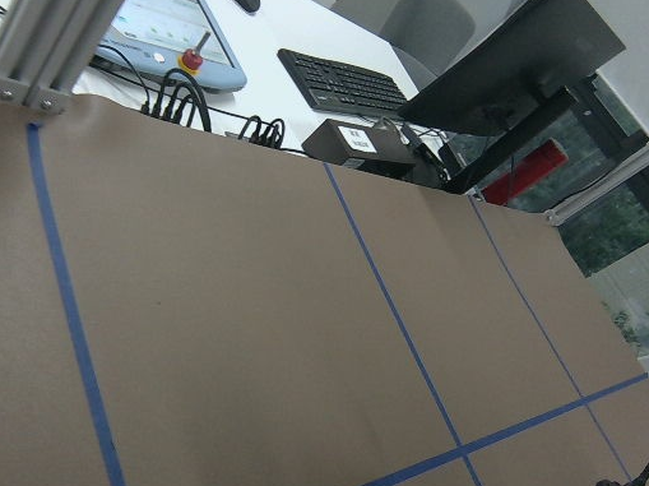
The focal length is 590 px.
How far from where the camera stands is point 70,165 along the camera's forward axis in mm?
488

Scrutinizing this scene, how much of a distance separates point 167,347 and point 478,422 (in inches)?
16.16

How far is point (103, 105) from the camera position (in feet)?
1.824

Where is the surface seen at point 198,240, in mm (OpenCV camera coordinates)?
(-117, -2, 544)

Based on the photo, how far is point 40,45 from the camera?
0.444m

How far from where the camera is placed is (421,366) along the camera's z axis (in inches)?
26.88

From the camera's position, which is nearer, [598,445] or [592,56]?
[598,445]

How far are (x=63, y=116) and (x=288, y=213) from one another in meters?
0.259

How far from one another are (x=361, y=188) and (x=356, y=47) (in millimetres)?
786

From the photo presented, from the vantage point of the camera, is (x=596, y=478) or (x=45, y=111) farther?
(x=596, y=478)

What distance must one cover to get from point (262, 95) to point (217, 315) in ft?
1.950

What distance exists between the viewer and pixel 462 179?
1.218m

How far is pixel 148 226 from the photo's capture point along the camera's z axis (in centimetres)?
51.1

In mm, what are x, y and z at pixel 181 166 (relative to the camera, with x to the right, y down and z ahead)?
(-143, -77, 589)

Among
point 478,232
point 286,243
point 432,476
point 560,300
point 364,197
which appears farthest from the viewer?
point 560,300

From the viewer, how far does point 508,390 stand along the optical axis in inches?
31.33

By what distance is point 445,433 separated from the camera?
25.31 inches

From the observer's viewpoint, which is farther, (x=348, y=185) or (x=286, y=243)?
(x=348, y=185)

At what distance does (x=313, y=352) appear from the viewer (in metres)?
0.567

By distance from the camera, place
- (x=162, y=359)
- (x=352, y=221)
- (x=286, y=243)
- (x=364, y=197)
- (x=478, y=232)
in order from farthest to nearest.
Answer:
(x=478, y=232) > (x=364, y=197) > (x=352, y=221) > (x=286, y=243) > (x=162, y=359)

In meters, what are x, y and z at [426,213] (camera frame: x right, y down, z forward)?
(0.160, -0.046, 0.939)

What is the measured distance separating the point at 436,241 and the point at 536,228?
482 millimetres

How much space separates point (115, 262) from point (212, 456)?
168mm
